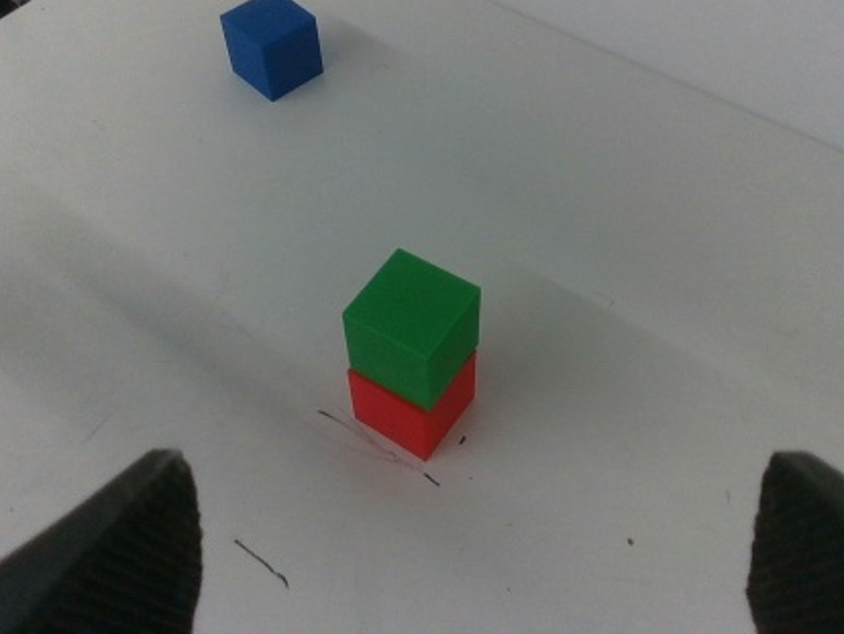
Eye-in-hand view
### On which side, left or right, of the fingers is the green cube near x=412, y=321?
Left

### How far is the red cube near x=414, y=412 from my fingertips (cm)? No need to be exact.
About 36 cm

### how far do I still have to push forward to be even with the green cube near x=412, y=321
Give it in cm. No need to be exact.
About 30 cm

